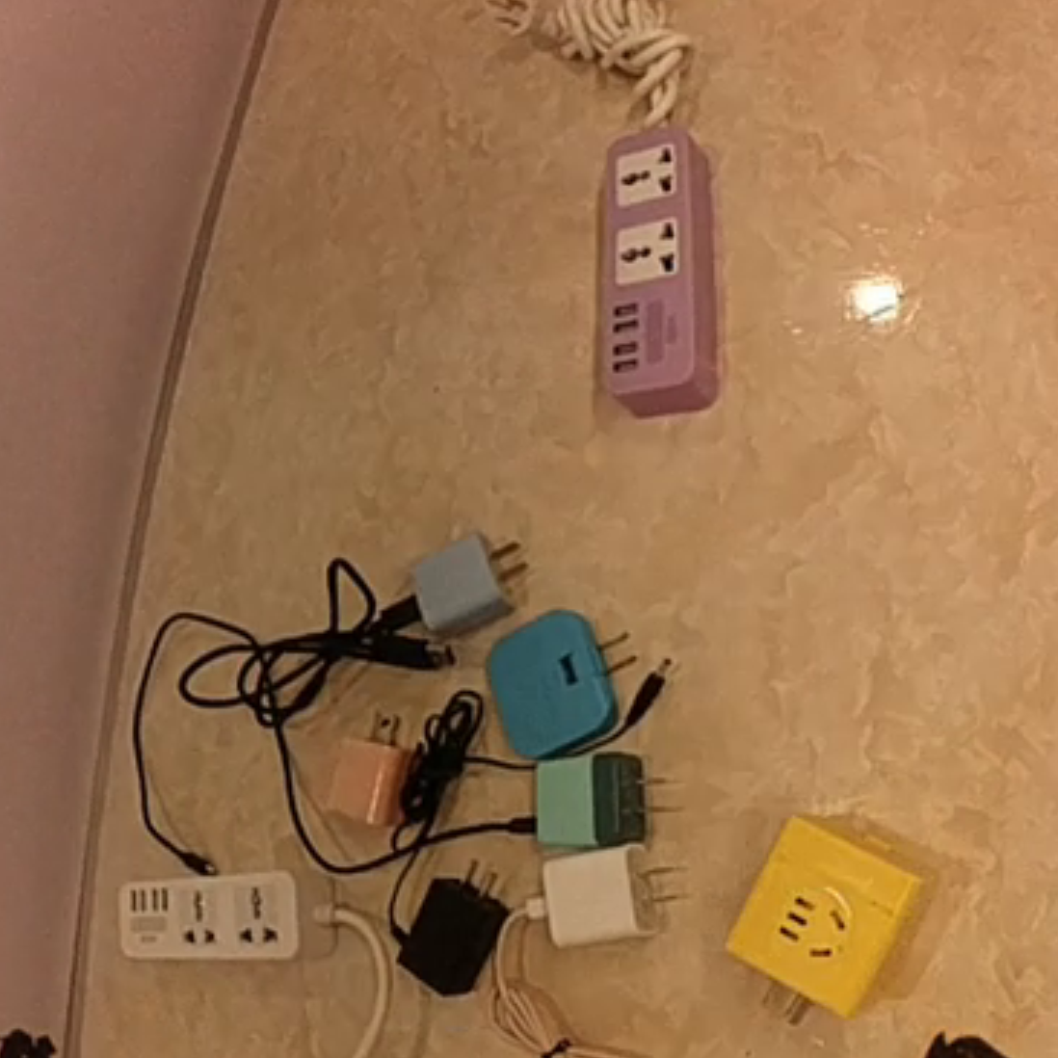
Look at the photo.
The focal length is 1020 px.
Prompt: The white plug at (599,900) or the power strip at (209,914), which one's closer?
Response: The white plug.

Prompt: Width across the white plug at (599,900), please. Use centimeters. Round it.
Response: 4 centimeters.

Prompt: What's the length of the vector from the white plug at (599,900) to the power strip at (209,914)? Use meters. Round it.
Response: 0.25 meters.

